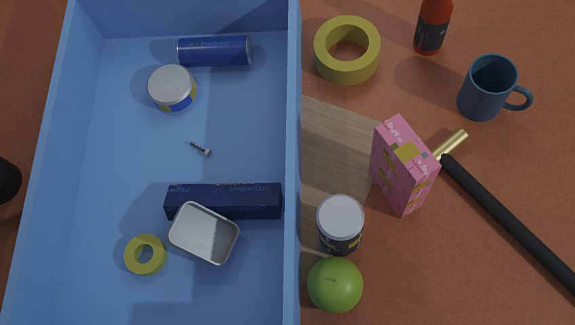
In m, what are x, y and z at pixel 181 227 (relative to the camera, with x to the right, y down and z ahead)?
(-0.163, 0.099, 0.776)

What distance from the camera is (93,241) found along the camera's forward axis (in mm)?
839

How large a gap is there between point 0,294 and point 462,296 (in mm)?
730

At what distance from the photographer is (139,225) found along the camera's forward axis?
2.759ft

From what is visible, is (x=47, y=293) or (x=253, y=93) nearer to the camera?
(x=47, y=293)

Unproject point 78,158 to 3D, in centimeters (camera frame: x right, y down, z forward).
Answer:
(-36.3, -0.6, 87.9)

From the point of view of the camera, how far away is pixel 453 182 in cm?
81.8

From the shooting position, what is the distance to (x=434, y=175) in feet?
2.198

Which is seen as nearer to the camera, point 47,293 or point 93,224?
point 47,293

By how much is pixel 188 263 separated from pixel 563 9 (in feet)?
2.618

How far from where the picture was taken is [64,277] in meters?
0.821

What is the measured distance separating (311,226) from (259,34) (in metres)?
0.386

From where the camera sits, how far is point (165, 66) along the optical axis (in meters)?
0.911

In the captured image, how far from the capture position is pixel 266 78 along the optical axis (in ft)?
3.021

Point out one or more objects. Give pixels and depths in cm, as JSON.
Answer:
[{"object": "can", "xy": [215, 51], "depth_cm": 89.5}, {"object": "box", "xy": [228, 200], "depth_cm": 79.3}]

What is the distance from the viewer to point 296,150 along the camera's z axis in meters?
0.762

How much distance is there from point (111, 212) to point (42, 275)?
14.4cm
